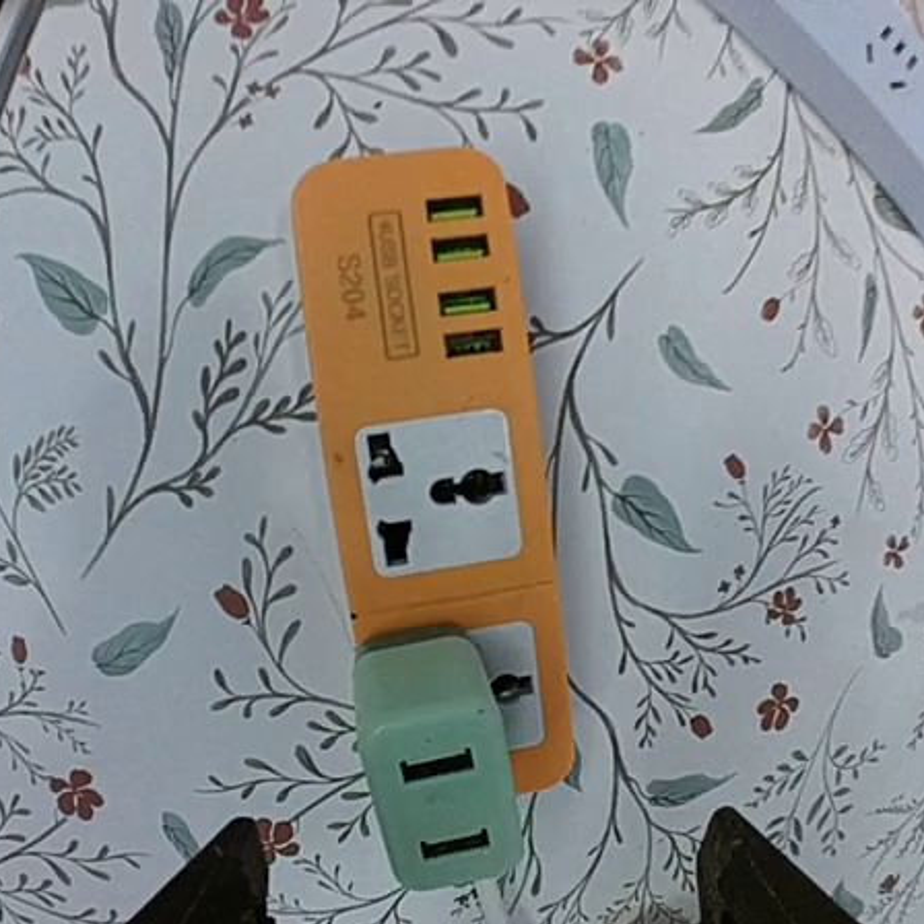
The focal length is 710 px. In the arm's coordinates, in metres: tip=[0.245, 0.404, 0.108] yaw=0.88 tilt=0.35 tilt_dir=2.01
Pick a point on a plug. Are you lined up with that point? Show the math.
Plug: pixel (432, 741)
Where the gripper would land: (459, 777)
Gap right in the picture ~ -0.004 m
Gap up in the picture ~ 0.007 m
Picture right, in the arm's axes = (cos(yaw), sin(yaw)) = (cos(0.88), sin(0.88)) = (0.637, 0.771)
Picture up, in the arm's axes = (-sin(yaw), cos(yaw)) = (-0.771, 0.637)
Move = gap right * picture right + gap up * picture up = -0.004 * (0.637, 0.771) + 0.007 * (-0.771, 0.637) = (-0.008, 0.001) m
Target = tip + move = (0.245, 0.404) + (-0.008, 0.001) = (0.237, 0.405) m
Distance to move = sqrt((-0.008)**2 + 0.001**2) = 0.008 m
Lined up (within 0.02 m)? 0.008 < 0.02, so yes
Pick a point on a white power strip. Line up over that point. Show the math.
White power strip: pixel (852, 56)
Where the gripper would land: (459, 777)
Gap right in the picture ~ 0.130 m
Gap up in the picture ~ 0.171 m
Picture right, in the arm's axes = (cos(yaw), sin(yaw)) = (cos(0.88), sin(0.88)) = (0.637, 0.771)
Picture up, in the arm's axes = (-sin(yaw), cos(yaw)) = (-0.771, 0.637)
Move = gap right * picture right + gap up * picture up = 0.130 * (0.637, 0.771) + 0.171 * (-0.771, 0.637) = (-0.049, 0.209) m
Target = tip + move = (0.245, 0.404) + (-0.049, 0.209) = (0.196, 0.613) m
Distance to move = sqrt((-0.049)**2 + 0.209**2) = 0.215 m
Lined up already (within 0.02 m)? 0.215 >= 0.02, so no
